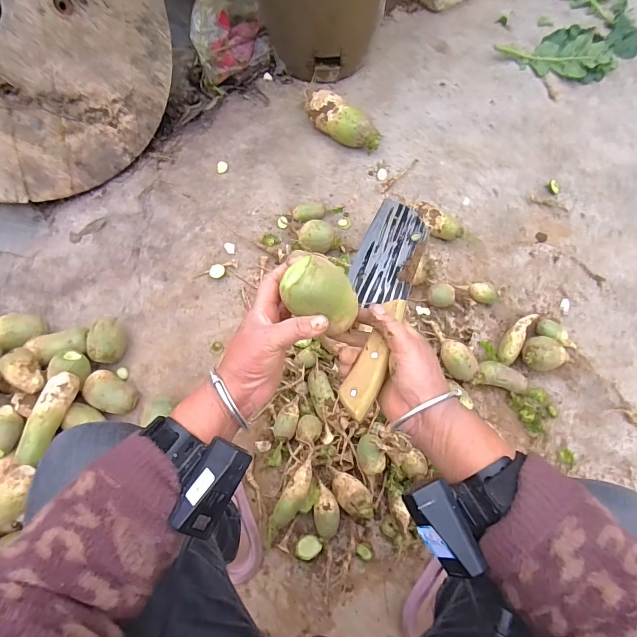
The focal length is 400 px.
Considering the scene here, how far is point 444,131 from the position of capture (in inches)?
42.55

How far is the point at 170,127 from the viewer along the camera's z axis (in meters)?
1.075

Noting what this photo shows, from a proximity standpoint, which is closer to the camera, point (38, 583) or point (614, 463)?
point (38, 583)

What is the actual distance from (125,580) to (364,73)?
4.289 ft

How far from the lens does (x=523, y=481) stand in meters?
0.283

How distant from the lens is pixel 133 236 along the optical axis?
0.950 meters

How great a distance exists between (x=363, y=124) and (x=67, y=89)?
2.271 ft

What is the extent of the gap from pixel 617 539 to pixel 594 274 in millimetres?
809

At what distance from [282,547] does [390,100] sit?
1150 mm

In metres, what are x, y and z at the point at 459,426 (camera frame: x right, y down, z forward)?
(0.114, 0.087, 0.321)

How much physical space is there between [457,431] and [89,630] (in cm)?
28.9

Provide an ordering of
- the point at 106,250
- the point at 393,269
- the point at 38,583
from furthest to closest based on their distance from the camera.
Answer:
1. the point at 106,250
2. the point at 393,269
3. the point at 38,583

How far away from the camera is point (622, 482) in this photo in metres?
0.723

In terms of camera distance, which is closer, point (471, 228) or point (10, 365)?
point (10, 365)

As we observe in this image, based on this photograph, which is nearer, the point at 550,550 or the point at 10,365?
the point at 550,550

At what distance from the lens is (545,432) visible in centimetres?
76.7

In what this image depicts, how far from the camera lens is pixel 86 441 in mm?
364

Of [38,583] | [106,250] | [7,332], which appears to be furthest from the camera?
[106,250]

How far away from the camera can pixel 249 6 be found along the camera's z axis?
3.781 ft

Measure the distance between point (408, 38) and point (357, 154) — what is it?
57.6cm

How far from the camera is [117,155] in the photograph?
3.253 feet

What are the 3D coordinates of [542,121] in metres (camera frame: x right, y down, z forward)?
(0.604, -0.531, 1.070)

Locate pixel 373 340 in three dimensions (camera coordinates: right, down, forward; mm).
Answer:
(52, 21, 377)
